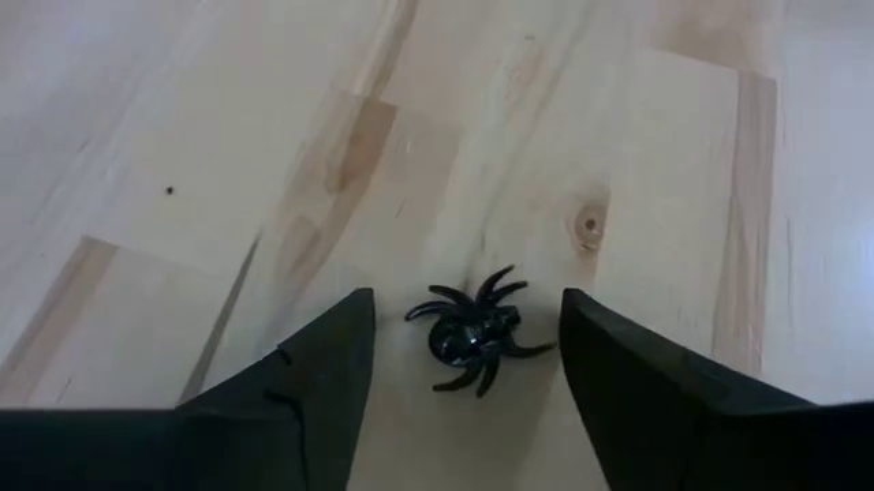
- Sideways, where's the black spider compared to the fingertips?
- 0.1 centimeters to the left.
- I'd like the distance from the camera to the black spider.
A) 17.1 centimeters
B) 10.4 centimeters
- B
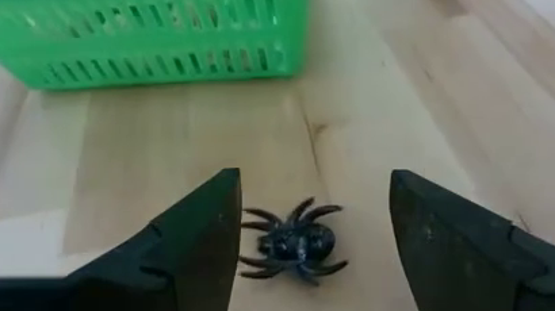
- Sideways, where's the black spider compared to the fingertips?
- 0.5 centimeters to the left.
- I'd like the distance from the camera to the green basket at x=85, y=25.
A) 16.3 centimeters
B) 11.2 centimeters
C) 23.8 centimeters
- A
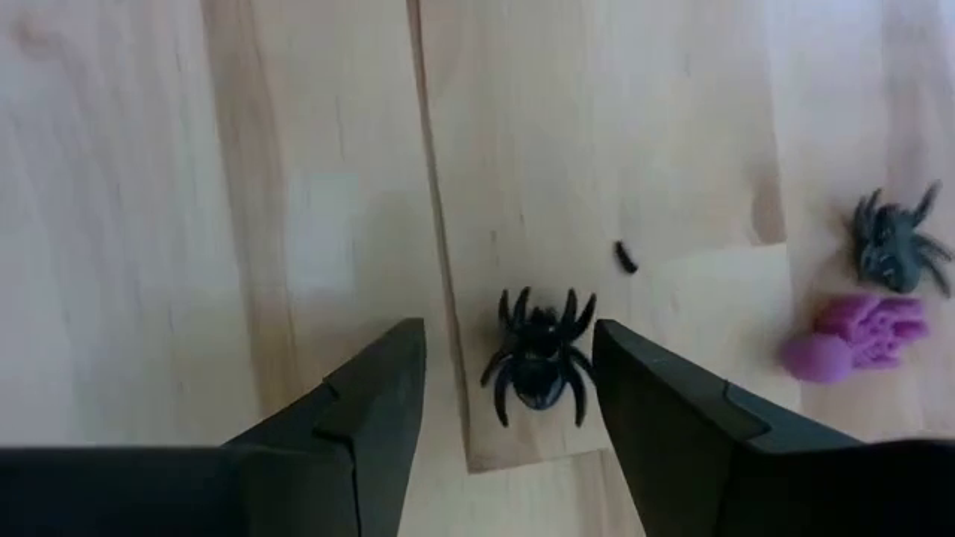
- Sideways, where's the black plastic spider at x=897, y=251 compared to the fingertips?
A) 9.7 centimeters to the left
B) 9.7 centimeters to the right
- B
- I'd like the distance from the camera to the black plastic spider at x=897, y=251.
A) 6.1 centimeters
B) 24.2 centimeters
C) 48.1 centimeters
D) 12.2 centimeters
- D
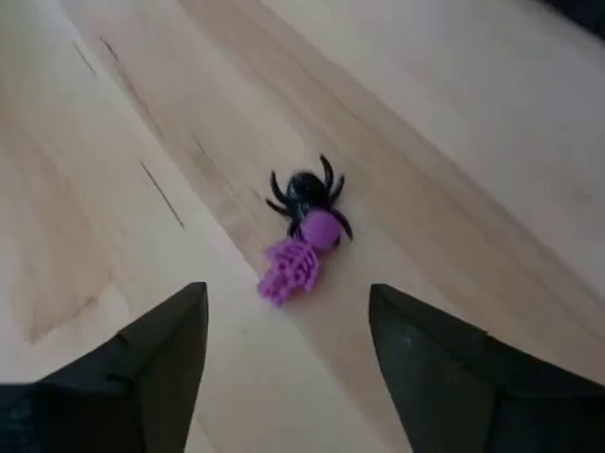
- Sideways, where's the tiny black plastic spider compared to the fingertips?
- 1.0 centimeters to the right.
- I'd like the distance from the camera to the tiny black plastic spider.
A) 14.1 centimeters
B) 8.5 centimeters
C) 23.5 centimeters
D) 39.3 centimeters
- A
